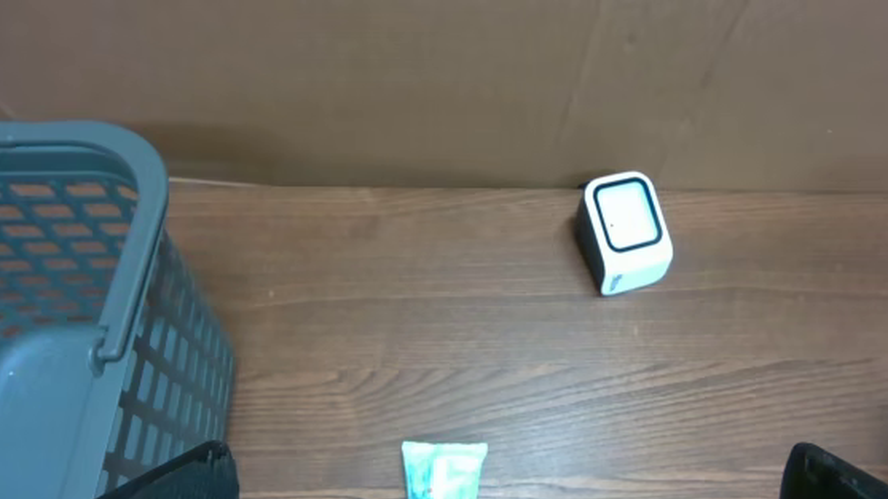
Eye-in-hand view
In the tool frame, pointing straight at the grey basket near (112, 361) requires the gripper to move down.
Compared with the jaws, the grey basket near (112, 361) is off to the left.
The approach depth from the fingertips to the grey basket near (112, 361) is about 17 cm.
